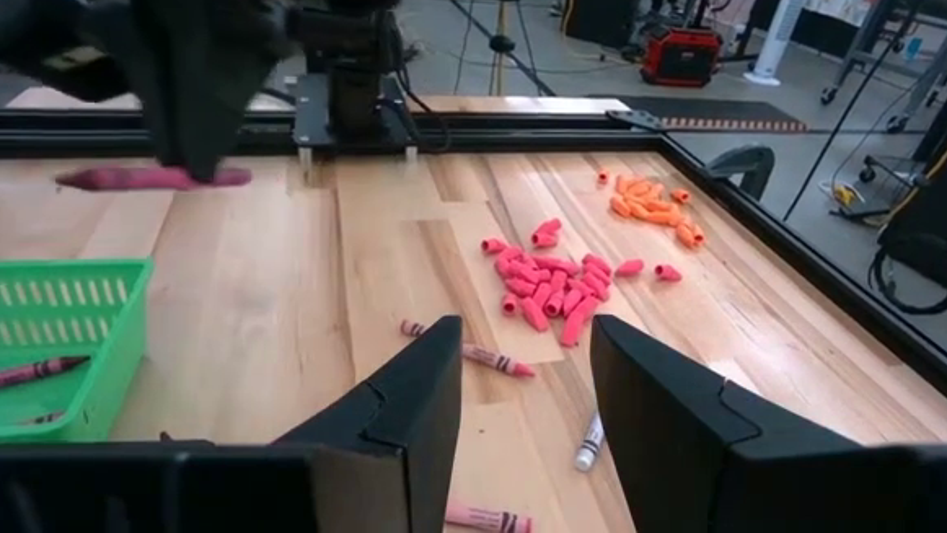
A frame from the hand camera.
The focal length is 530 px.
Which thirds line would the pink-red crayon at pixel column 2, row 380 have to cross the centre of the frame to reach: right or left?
Right

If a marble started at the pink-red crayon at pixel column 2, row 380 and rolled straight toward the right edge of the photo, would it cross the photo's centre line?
Yes

